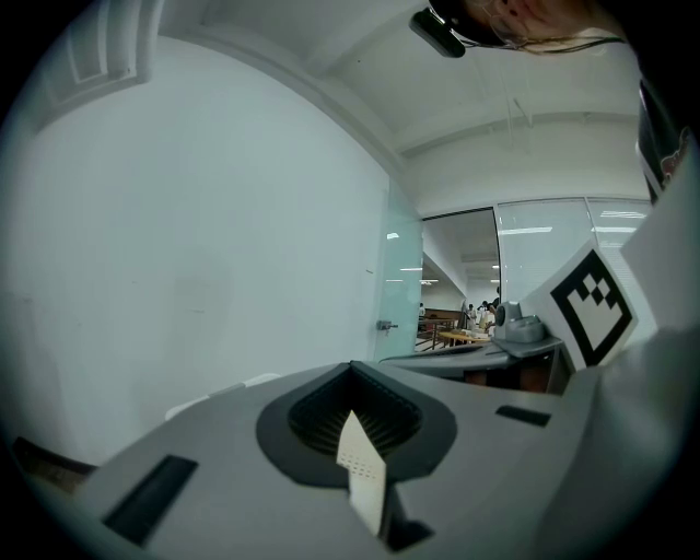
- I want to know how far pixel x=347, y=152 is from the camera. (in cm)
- Estimated at 113.1 centimetres.
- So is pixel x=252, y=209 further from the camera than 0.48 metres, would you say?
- yes
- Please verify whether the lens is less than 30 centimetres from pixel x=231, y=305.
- no
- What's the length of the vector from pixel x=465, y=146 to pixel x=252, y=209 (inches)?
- Best guess: 111.3 inches.
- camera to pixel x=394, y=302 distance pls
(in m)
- Looks like 1.470 metres.
